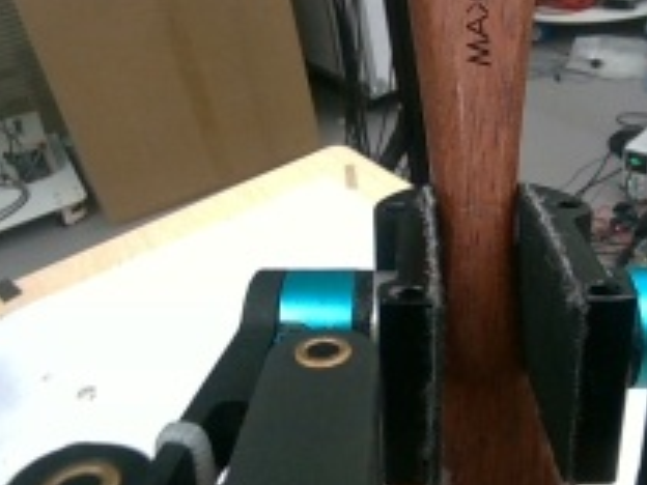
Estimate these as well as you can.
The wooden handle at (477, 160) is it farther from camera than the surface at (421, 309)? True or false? true
